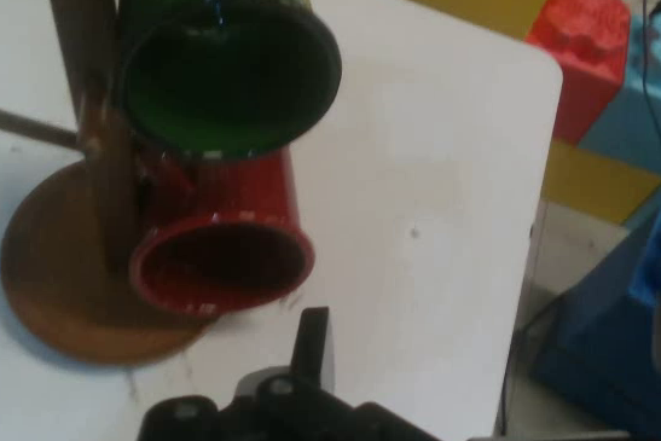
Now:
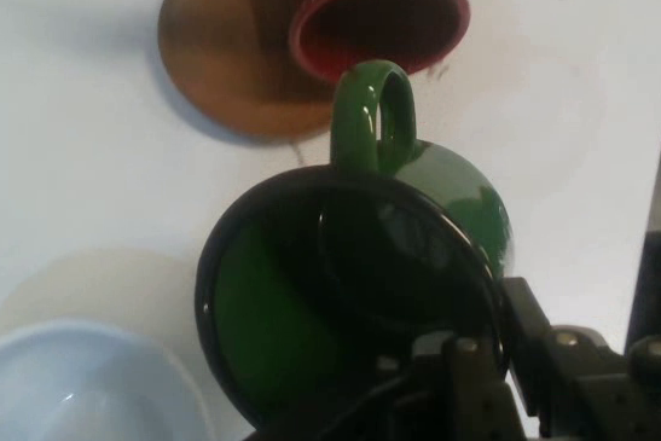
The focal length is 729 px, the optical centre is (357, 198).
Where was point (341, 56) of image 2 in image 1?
[188, 284]
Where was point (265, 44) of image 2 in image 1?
[112, 266]
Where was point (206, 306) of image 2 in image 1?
out of view
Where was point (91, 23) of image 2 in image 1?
out of view
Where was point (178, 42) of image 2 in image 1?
[19, 258]
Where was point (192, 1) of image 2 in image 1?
[42, 218]
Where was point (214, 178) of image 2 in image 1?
[34, 407]
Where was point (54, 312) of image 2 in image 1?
out of view
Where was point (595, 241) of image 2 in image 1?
out of view
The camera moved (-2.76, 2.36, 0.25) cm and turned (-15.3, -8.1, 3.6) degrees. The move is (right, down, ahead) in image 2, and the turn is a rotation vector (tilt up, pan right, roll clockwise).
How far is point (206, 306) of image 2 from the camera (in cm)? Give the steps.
Match in image 1: out of view, so can't triangulate
Estimated depth ≈ 20.1 cm
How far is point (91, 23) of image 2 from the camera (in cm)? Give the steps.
Match in image 1: out of view, so can't triangulate
Estimated depth ≈ 48.3 cm
